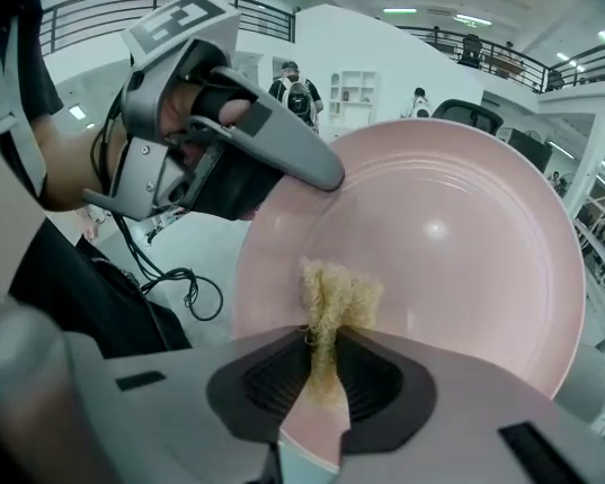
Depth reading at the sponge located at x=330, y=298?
The estimated depth of the sponge located at x=330, y=298 from the camera is 8.6 cm.
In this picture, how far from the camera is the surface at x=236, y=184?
Measured from the camera, the surface at x=236, y=184 is 13.1 cm away.
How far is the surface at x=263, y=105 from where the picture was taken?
Relative to the camera, the surface at x=263, y=105 sits at a depth of 9.7 cm.
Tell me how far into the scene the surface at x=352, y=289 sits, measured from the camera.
From the lens, the surface at x=352, y=289 is about 8.9 cm away.
